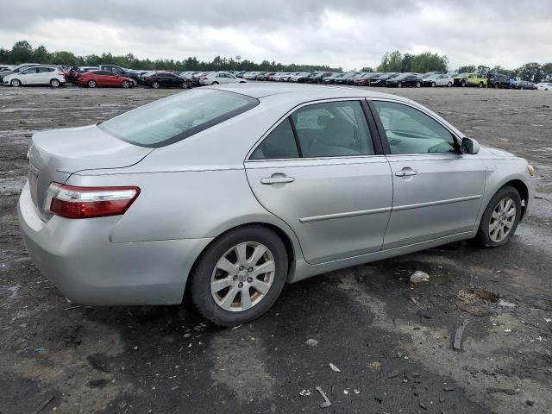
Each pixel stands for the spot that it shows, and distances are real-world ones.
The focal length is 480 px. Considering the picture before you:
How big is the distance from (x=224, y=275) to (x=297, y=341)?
2.14 ft

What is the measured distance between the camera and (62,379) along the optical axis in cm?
276

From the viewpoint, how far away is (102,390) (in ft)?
8.79

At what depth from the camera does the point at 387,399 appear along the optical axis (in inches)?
105

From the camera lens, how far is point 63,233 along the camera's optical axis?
108 inches

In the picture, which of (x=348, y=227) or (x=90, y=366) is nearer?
(x=90, y=366)

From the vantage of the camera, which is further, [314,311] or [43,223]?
[314,311]

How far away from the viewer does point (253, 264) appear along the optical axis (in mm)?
3262

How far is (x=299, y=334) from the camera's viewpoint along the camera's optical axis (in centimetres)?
330

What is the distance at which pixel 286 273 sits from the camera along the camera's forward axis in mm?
3479

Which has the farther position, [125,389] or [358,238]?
[358,238]

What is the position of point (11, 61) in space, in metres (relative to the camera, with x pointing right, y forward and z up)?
(-42.00, 76.62, 23.09)

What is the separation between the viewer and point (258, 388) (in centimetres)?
273

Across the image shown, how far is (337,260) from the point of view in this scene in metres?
3.73

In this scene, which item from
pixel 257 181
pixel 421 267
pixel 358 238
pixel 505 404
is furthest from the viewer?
pixel 421 267

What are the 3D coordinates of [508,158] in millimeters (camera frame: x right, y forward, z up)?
(2348, 4871, 492)

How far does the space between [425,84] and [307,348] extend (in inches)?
2180

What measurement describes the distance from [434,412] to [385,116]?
237cm

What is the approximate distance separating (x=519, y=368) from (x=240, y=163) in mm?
2171

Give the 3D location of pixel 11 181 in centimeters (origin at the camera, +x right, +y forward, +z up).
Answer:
(-388, 707, 37)

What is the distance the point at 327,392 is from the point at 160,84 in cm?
3875

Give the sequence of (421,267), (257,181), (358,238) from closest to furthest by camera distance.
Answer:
(257,181) → (358,238) → (421,267)

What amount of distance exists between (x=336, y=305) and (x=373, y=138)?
136 centimetres
